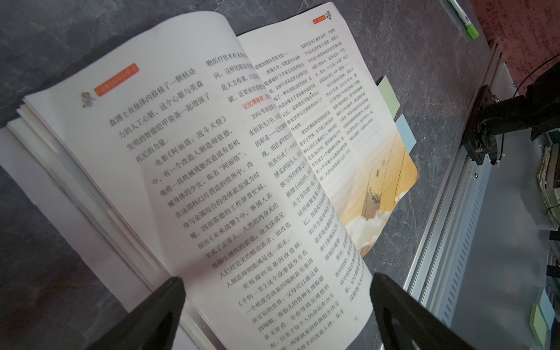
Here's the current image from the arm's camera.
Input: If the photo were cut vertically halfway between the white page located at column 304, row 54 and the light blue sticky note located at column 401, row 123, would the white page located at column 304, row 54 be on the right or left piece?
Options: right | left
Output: left
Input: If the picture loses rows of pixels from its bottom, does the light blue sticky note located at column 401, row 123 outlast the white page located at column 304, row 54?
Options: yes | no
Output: no
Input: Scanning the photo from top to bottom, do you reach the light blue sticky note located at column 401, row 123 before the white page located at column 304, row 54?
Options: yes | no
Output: no
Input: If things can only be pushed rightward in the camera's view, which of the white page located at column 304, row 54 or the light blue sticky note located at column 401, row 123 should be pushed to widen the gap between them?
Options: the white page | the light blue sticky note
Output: the light blue sticky note
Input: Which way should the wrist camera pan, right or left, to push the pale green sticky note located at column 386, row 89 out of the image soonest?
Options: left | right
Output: left
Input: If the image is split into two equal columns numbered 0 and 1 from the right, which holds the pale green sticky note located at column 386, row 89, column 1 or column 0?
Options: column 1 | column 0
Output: column 0
